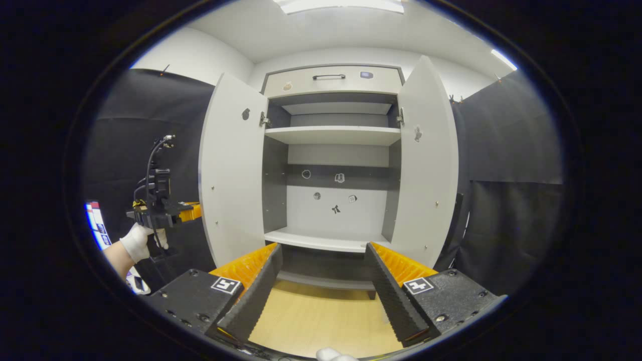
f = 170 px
<question>What distance separates the point at <225, 139> from the camera?</question>
<answer>13.5 in.</answer>
<question>Need depth of the cabinet at pixel <331, 135> from the camera.</question>
<answer>22.7 in.</answer>
<question>the depth at the point at <294, 95>?</question>
<answer>19.8 in.</answer>
<question>How far is the cabinet at pixel <331, 135> away from the point at <305, 81>?</question>
<answer>10.5 in.</answer>
<question>Judging by depth only, is the point at <422, 271> nearer to the viewer than the point at <284, 116>?</question>
<answer>Yes.</answer>
<question>How far does the camera sit from the point at <322, 235>?</question>
<answer>29.2 in.</answer>
<question>How far off is the point at <265, 152> from the point at <422, 271>?</question>
<answer>24.5 in.</answer>
<question>Work out how far the point at <294, 95> is from the point at <284, 116>.</question>
<answer>9.3 in.</answer>
